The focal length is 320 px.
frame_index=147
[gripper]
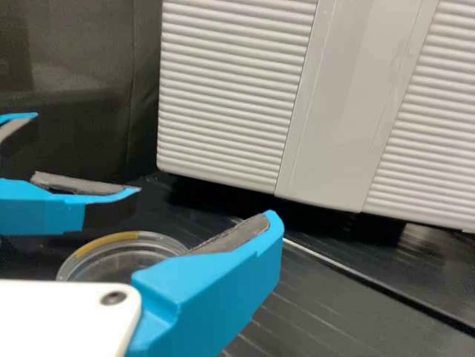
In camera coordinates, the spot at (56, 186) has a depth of 10.1 inches.
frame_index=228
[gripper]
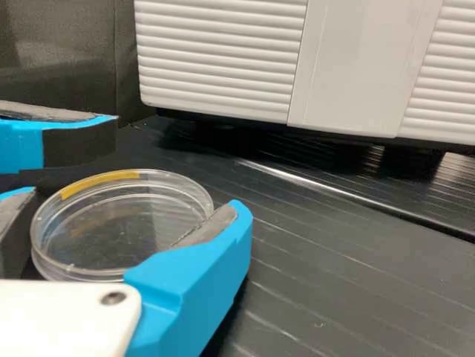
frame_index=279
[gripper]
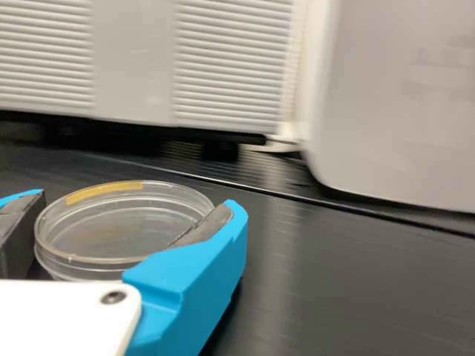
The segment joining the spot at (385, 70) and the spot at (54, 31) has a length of 7.9 inches.
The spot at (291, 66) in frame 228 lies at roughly 9.2 inches from the camera.
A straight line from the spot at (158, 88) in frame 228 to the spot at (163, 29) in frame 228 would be 1.7 inches long.
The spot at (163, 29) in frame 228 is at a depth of 9.1 inches.
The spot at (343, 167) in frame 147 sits 11.5 inches from the camera.
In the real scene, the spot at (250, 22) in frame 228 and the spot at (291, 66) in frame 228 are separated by 1.6 inches, point to point.
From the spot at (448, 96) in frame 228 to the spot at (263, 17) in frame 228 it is 5.6 inches.
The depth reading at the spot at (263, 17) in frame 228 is 8.6 inches.
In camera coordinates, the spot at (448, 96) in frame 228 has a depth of 9.1 inches.
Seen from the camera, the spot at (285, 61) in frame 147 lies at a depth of 10.4 inches.
